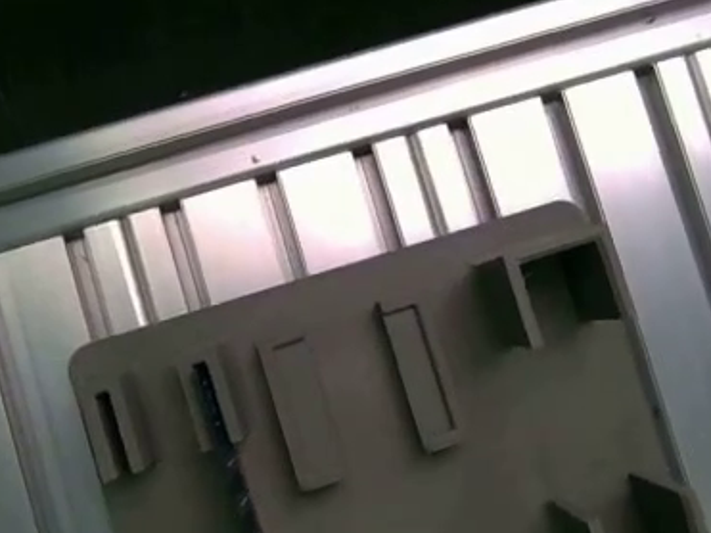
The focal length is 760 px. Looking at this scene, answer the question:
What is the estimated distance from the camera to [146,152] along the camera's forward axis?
29.5 cm

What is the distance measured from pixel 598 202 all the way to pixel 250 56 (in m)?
0.856

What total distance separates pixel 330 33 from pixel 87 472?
2.978 ft

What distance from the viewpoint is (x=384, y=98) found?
12.03 inches

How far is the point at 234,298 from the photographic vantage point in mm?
288

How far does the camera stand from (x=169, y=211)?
11.76 inches

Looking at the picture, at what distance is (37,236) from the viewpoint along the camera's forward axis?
0.291 m

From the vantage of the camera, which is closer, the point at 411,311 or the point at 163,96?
the point at 411,311

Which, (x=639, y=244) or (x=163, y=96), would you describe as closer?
(x=639, y=244)

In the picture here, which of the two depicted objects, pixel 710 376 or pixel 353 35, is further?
pixel 353 35

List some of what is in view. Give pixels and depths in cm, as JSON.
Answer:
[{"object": "grey holder tray", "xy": [503, 445], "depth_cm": 29.0}]

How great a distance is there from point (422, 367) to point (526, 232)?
0.221ft

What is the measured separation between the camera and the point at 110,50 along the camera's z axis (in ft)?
3.533

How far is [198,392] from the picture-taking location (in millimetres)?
260

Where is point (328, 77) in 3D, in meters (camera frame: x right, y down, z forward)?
(-0.011, -0.075, 0.301)

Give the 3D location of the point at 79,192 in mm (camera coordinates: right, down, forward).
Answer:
(-109, -29, 293)

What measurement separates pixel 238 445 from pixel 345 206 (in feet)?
0.332

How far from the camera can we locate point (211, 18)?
1.088m
